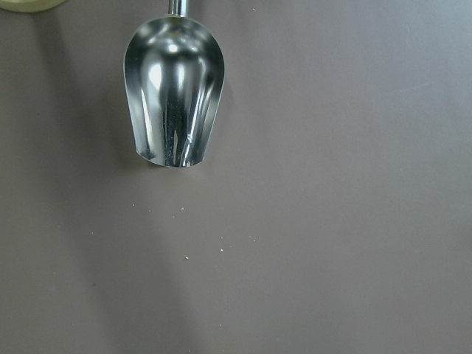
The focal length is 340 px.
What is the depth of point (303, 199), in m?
0.382
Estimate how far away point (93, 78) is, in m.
0.361
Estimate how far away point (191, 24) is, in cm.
31.8
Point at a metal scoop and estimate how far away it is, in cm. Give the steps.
Location: (174, 64)
Opposite edges: (125, 83), (222, 83)
Span in pixels = 222 − 125 = 97 px
Real span ≈ 9.3 cm
Depth = focal length × real span ÷ span in pixels = 340 × 9.3 ÷ 97 = 32.6 cm
